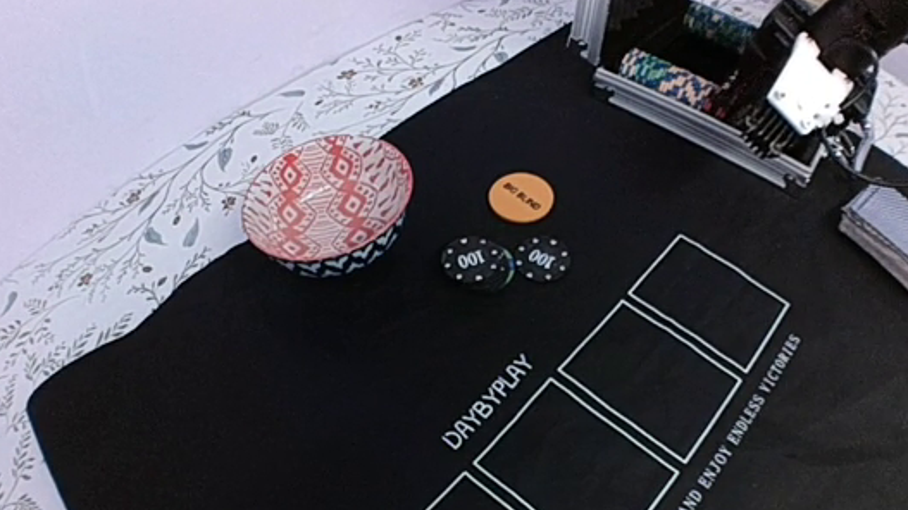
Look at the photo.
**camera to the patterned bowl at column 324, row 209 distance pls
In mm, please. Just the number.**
412

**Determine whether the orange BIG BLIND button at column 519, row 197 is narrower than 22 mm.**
No.

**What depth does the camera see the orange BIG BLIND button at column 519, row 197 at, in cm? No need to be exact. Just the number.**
43

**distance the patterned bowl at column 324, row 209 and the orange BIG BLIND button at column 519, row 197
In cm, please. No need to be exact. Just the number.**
14

